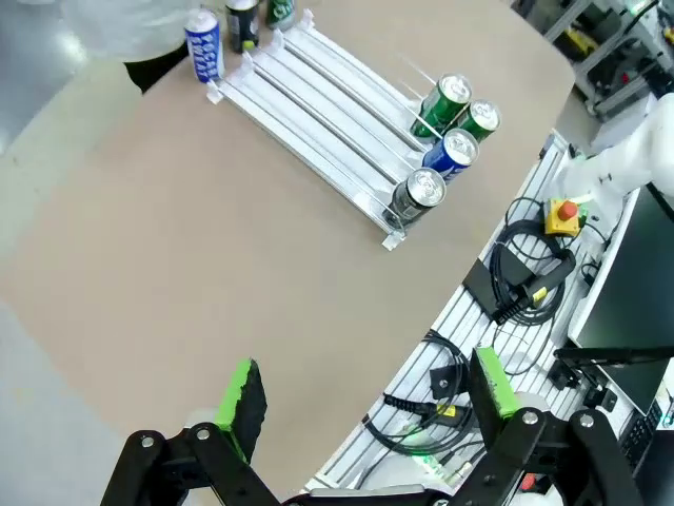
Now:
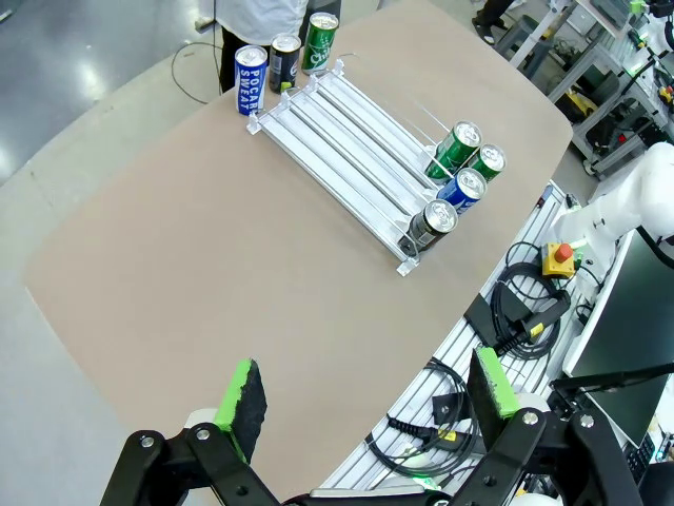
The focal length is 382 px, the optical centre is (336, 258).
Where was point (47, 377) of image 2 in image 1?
[50, 364]
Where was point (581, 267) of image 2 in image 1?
[587, 224]
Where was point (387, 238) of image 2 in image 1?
[369, 210]
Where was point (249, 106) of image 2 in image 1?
[207, 74]
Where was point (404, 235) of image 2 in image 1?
[387, 209]
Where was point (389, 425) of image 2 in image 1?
[385, 402]
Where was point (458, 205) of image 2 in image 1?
[447, 171]
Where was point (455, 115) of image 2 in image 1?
[442, 64]
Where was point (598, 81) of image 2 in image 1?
[598, 19]
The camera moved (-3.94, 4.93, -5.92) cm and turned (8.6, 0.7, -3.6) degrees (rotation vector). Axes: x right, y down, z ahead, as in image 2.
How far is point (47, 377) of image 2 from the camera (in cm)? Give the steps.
Same point in image 1: (50, 364)
Lens distortion: too large to triangulate
Depth by eye ~ 115.7 cm
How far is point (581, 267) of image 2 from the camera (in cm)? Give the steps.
Same point in image 1: (587, 224)
Lens distortion: too large to triangulate
Depth by eye ~ 85.3 cm
